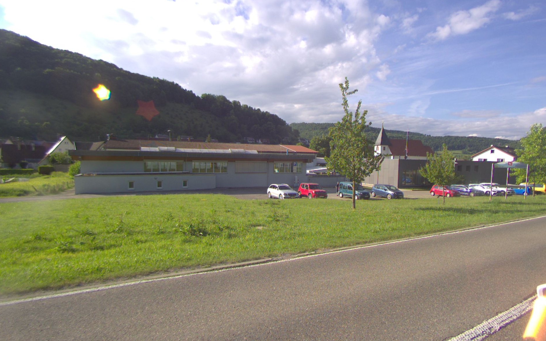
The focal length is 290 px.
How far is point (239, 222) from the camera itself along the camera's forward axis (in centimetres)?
938

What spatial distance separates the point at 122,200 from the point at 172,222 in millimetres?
12364

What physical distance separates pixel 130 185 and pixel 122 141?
2302cm

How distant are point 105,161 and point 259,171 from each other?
65.7 feet

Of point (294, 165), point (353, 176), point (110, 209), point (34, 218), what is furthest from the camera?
point (294, 165)

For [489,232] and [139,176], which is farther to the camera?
[139,176]

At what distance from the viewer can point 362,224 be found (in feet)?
31.0

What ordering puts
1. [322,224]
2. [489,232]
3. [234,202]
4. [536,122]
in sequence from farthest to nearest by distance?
[536,122]
[234,202]
[322,224]
[489,232]

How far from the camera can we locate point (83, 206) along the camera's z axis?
15.6m

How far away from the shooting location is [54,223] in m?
9.86

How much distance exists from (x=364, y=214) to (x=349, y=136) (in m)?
4.31

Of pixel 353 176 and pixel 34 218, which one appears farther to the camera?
pixel 353 176

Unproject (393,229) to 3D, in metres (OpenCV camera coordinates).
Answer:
(3.27, 1.55, 7.73)

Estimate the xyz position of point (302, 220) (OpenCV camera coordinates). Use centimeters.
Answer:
(111, 178, 1058)

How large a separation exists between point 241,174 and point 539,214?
34109mm

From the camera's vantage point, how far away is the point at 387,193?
3282 centimetres

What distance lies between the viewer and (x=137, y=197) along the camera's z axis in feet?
75.6

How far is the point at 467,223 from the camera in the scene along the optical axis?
9154 millimetres

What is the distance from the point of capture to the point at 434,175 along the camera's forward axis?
71.6 ft

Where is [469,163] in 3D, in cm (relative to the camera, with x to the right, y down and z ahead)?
(3980, -146, 5791)

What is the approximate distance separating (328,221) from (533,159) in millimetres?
34414

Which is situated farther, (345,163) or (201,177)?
(201,177)

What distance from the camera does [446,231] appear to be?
7.48 metres
